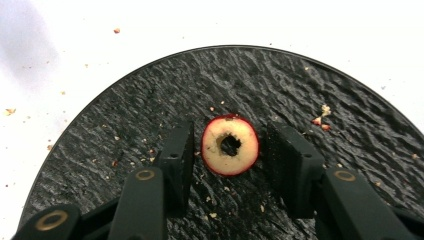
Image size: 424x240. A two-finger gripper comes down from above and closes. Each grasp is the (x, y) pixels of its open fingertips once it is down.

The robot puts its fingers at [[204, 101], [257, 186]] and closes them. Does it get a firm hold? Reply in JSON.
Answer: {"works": true}

